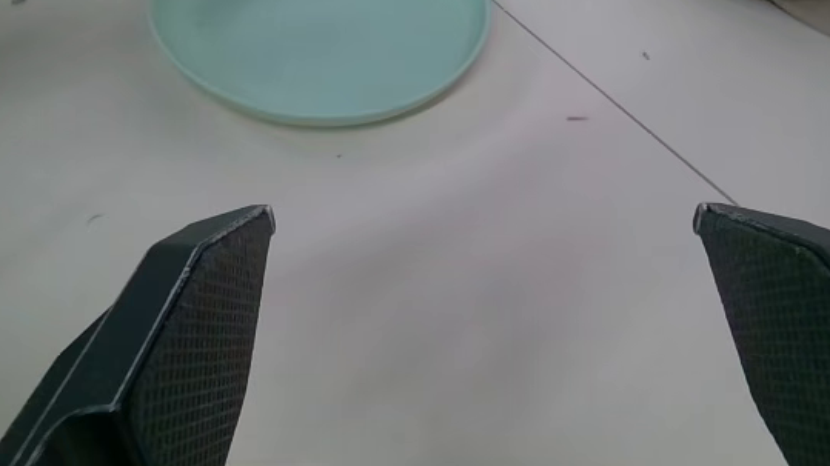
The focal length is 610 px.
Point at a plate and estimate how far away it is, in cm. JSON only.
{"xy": [310, 13], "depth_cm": 37.0}
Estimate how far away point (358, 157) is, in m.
0.31
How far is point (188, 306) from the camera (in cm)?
6.9
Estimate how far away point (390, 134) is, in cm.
32.1
